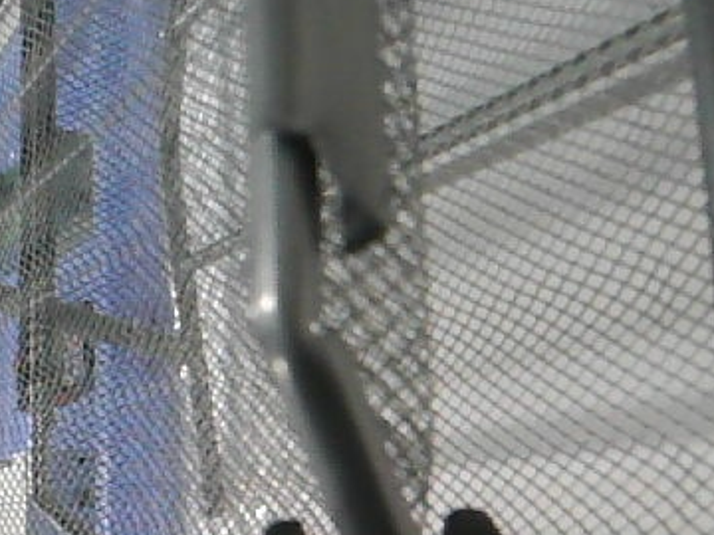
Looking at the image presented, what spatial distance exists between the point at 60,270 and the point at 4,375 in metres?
0.03

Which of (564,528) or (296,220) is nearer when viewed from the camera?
(296,220)

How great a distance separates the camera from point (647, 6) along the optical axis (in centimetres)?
20.7

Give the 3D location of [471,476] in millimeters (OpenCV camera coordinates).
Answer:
(29, 53, 244)

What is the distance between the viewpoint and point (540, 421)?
22.4 cm

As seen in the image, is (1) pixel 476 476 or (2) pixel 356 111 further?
(1) pixel 476 476

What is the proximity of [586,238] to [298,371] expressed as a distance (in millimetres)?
156

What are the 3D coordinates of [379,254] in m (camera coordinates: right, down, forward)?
(0.002, -0.001, 0.098)

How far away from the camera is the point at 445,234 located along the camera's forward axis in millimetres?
254

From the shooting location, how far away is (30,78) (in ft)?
0.95

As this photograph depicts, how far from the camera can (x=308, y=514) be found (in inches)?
9.37

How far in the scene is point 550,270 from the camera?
222 millimetres

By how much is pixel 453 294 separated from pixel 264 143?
18.5cm

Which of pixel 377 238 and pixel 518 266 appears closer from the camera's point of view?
pixel 377 238

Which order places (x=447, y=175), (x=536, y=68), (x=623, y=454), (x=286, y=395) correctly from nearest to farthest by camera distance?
1. (x=286, y=395)
2. (x=623, y=454)
3. (x=536, y=68)
4. (x=447, y=175)

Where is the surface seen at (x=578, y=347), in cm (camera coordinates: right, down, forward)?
(4.9, 1.8, 21.6)

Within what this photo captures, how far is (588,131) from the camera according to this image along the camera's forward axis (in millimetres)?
217

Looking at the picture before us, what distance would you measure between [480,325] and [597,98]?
62 mm

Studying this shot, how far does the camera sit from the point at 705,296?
0.626 feet

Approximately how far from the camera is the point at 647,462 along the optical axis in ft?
0.66

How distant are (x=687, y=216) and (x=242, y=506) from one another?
0.418 ft

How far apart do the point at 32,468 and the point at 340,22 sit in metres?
0.22

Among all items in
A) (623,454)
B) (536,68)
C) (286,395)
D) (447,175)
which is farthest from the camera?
(447,175)
